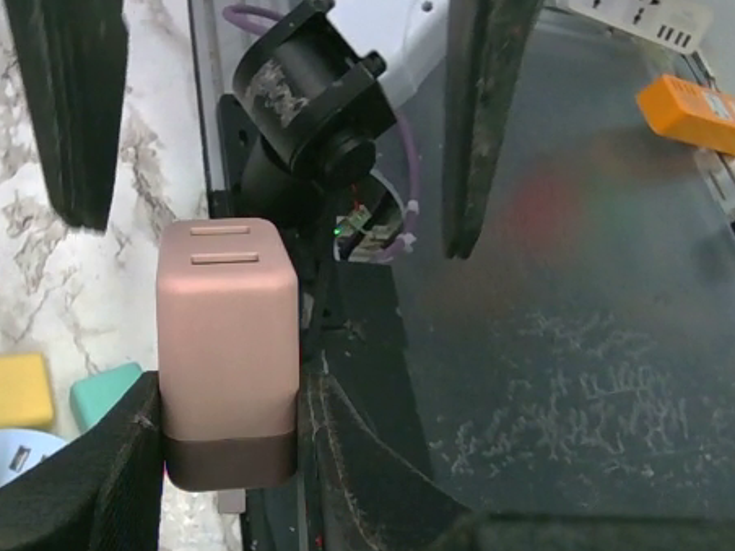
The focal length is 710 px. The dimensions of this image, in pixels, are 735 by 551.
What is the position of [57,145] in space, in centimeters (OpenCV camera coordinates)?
(-5.5, -2.3, 12.0)

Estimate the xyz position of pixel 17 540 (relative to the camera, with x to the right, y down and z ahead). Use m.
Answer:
(-0.032, 0.024, 0.060)

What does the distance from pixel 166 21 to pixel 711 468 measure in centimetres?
53.9

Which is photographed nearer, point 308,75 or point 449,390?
point 308,75

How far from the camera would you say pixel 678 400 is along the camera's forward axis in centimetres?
56.8

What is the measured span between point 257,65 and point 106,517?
346mm

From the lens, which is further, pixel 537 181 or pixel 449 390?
pixel 537 181

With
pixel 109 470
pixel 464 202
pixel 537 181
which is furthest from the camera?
pixel 537 181

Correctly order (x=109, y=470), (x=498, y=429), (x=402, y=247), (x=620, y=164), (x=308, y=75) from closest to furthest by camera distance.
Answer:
1. (x=109, y=470)
2. (x=308, y=75)
3. (x=498, y=429)
4. (x=402, y=247)
5. (x=620, y=164)

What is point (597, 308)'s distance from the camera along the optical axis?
585 mm

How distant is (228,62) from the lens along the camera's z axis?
0.563 meters

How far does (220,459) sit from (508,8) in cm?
9.3

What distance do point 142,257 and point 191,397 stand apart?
0.335m

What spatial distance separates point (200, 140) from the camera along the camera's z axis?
0.510m

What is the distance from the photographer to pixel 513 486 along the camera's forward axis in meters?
0.461

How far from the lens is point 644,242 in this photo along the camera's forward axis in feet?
2.147

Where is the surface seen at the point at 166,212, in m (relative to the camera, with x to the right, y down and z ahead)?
(-0.136, -0.043, 0.464)

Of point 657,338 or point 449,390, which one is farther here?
point 657,338

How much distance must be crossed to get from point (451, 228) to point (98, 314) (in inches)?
12.90

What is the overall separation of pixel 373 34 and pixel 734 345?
434 mm

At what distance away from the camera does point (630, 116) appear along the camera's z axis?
757mm

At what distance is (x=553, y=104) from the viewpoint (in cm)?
71.1

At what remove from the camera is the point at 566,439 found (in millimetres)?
501
